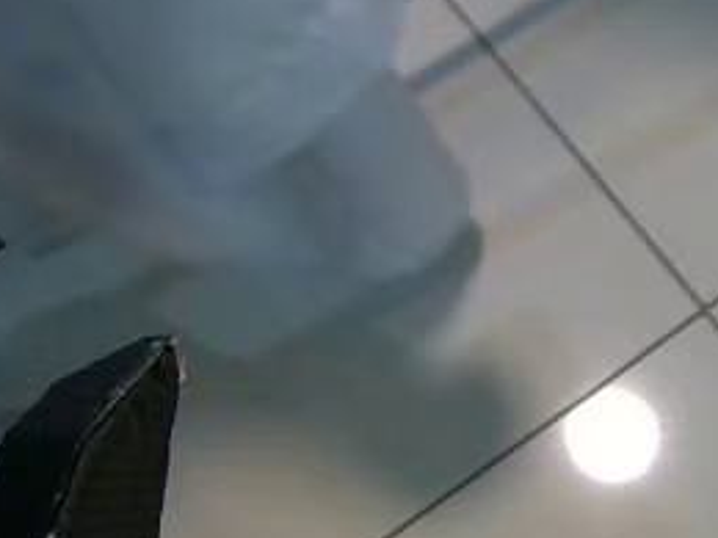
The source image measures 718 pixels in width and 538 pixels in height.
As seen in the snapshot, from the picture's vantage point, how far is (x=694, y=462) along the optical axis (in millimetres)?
632

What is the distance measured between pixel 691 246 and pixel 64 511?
61.7cm

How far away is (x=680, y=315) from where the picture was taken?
65.2 cm

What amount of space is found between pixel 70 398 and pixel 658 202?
2.002ft

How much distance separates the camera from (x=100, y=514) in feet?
0.281

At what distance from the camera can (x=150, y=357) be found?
0.102 metres

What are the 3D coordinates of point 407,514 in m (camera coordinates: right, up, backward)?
(0.029, -0.144, -0.657)

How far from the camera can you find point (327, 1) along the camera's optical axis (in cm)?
32.0

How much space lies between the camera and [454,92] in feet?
2.321

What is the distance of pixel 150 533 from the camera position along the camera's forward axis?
100mm

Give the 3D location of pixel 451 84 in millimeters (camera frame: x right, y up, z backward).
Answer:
(59, 117, -709)

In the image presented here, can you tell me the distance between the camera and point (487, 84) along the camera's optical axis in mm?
706

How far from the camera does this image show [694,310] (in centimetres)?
65.0

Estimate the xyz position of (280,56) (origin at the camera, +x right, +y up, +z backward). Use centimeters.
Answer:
(-2.3, 6.1, -32.5)
